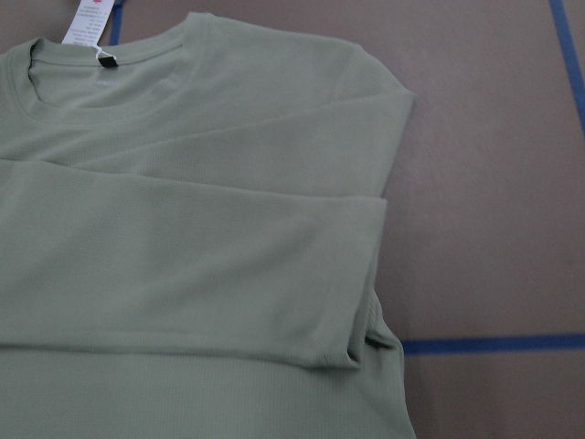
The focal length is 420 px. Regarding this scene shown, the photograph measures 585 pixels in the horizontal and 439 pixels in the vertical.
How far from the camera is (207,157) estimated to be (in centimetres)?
35.6

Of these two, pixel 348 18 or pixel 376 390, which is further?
pixel 348 18

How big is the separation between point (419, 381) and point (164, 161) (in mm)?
261

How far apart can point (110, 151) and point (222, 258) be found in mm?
149

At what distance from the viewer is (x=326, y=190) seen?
32.9 cm

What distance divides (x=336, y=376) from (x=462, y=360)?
83 millimetres

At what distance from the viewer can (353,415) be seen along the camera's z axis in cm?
27.5

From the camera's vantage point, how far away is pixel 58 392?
0.311 metres

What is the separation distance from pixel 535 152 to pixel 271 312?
227 mm

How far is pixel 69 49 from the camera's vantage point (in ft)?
1.362

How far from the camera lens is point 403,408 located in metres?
0.270

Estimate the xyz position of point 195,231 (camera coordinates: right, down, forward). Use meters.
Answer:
(-0.078, 0.011, 0.335)

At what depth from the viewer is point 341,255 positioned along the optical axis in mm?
310

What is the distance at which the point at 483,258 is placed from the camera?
0.294 m

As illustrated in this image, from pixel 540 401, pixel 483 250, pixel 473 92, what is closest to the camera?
pixel 540 401

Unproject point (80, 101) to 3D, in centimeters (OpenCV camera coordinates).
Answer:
(-20.0, -11.0, 39.7)

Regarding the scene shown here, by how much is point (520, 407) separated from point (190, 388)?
217mm

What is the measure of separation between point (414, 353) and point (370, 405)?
0.045m

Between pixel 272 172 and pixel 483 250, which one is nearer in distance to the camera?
pixel 483 250

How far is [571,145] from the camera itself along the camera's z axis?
1.015ft

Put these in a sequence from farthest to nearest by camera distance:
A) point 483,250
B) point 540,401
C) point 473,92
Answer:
point 473,92 > point 483,250 > point 540,401

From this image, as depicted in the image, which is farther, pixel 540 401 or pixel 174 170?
pixel 174 170

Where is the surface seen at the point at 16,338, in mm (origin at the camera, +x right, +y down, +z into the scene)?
(-216, 94, 329)
